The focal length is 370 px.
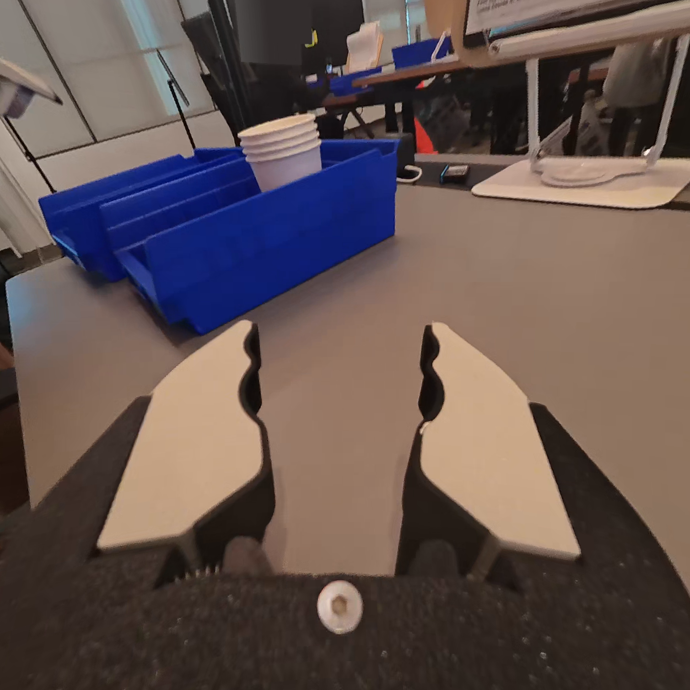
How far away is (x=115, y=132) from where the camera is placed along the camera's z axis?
4.29 meters

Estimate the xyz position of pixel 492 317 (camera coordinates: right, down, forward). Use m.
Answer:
(0.117, -0.021, 0.294)

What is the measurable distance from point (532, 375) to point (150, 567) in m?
0.23

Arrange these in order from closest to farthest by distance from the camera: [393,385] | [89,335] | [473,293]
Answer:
[393,385] < [473,293] < [89,335]

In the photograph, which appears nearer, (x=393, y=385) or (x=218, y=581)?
(x=218, y=581)

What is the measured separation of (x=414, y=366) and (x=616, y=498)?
0.646ft

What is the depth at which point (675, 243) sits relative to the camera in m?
0.33

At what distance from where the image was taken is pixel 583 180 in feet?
1.51

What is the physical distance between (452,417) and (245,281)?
30.4 centimetres

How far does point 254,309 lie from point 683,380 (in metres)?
0.34

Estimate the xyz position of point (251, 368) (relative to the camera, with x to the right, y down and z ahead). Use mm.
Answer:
(-25, 7, 100)

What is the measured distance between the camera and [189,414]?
0.276 ft

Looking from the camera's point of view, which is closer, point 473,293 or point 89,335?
point 473,293

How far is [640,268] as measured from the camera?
1.011 feet

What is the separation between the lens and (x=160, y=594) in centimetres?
4.9

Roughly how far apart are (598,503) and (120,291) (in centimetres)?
54.7

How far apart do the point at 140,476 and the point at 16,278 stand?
2.485 ft

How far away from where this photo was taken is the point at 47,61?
148.03 inches

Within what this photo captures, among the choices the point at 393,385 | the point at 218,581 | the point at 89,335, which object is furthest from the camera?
the point at 89,335

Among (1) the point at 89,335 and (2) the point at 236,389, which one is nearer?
(2) the point at 236,389

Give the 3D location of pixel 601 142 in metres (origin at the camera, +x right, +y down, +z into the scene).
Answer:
(1.027, -0.805, 1.502)

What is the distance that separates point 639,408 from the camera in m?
0.20

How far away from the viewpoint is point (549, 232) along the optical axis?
39.0 cm
